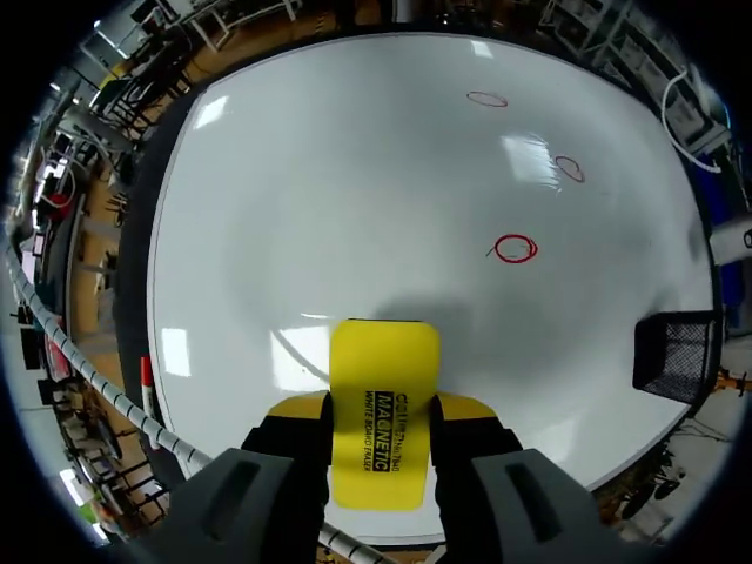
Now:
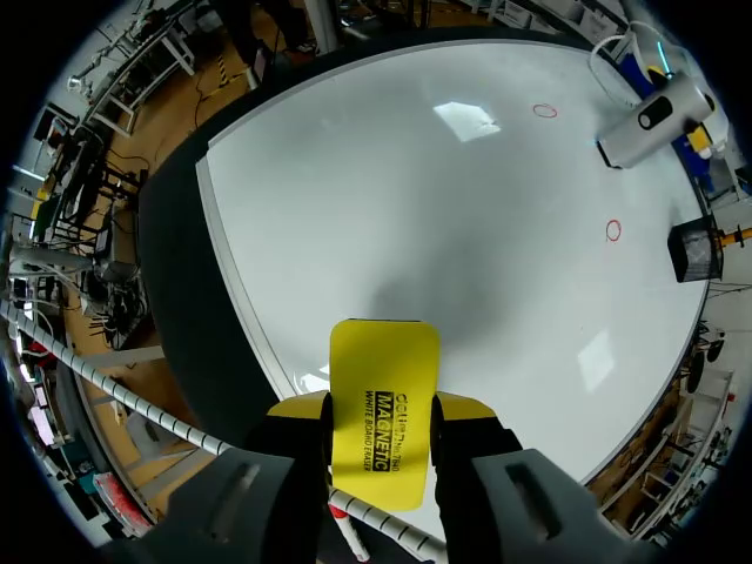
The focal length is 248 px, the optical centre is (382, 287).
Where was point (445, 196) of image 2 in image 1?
[291, 151]
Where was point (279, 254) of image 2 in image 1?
[189, 172]
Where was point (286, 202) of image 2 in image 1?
[211, 139]
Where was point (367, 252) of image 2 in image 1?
[222, 181]
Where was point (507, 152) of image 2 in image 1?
[385, 123]
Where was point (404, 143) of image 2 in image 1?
[296, 108]
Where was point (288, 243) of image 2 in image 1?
[196, 166]
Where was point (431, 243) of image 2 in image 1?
[258, 185]
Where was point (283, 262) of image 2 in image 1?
[188, 177]
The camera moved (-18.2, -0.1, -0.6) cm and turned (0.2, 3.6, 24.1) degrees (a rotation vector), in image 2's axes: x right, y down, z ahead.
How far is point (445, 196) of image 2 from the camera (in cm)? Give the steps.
Same point in image 1: (291, 151)
Lens distortion: too large to triangulate
Depth ≈ 18.4 cm
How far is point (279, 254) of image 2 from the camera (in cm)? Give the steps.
Same point in image 1: (189, 172)
Lens distortion: too large to triangulate
Depth ≈ 18.7 cm
